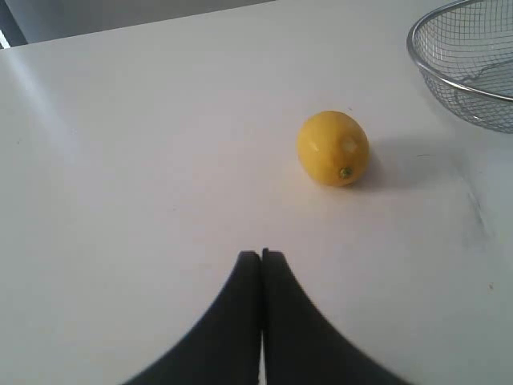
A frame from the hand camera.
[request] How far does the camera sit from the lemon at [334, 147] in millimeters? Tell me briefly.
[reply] It's 282 millimeters away.
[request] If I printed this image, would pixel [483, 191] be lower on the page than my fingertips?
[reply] No.
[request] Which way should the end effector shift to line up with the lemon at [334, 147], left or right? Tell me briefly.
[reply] right
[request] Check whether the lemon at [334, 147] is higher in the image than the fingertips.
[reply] Yes.
